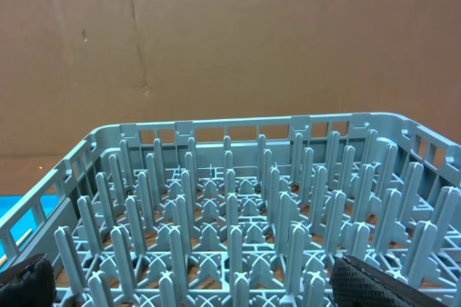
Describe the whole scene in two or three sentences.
A grey-blue plastic rack with rows of upright prongs fills the lower part of the view, against a plain brown background. Dark gripper parts show at the bottom corners, and a bit of bright blue is visible at the left edge. The rack appears to be empty.

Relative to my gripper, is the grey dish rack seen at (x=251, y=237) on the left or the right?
right

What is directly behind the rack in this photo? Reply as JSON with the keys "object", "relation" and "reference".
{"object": "plain brown surface", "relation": "behind", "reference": "rack"}

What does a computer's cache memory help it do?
Reach frequently used data faster

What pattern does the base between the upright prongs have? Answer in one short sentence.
It has an open lattice pattern with many gaps.

